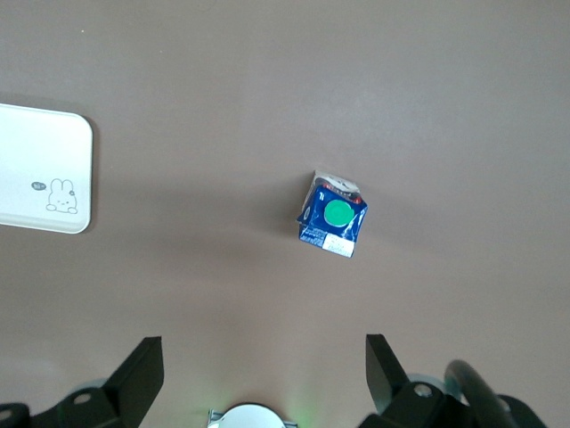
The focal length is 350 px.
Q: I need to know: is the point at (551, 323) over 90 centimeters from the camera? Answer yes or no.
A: no
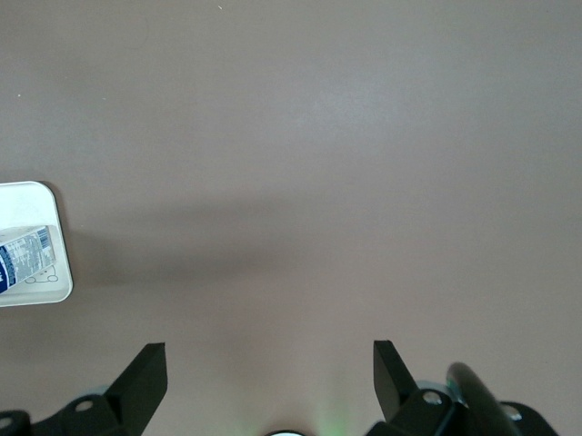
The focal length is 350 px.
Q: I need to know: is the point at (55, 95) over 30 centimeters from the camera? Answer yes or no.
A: yes
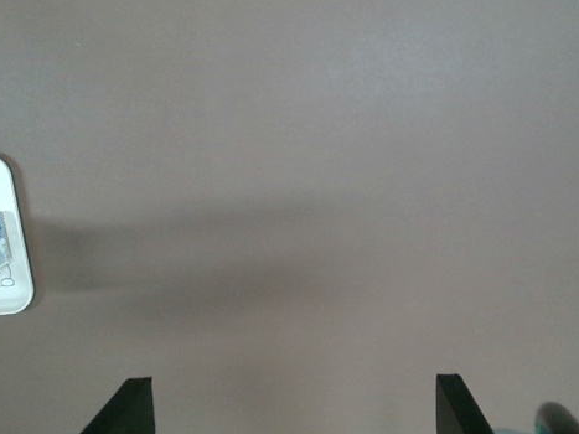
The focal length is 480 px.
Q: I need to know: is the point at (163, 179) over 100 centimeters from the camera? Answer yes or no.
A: no
